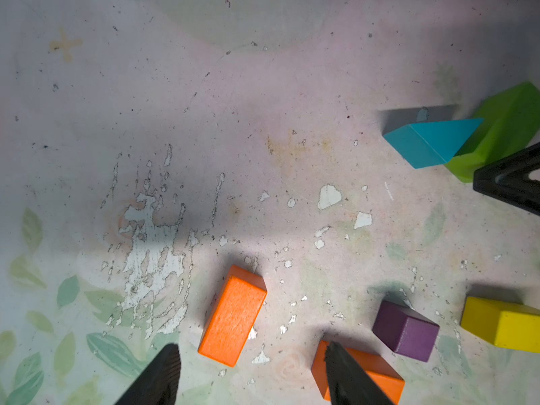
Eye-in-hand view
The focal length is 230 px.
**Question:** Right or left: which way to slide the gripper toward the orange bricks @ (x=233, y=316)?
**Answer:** left

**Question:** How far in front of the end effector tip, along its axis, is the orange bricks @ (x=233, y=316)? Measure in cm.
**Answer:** 4.9

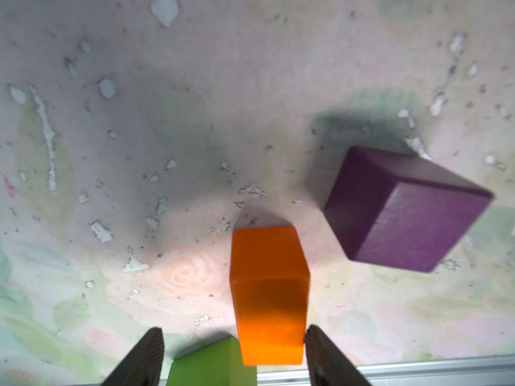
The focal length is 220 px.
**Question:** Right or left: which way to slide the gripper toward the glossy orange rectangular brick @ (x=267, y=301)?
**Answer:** right

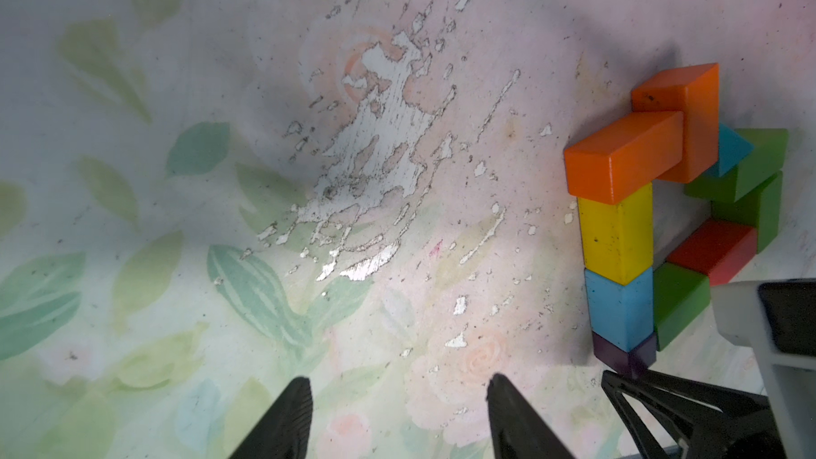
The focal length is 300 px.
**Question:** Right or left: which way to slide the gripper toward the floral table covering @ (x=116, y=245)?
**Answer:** left

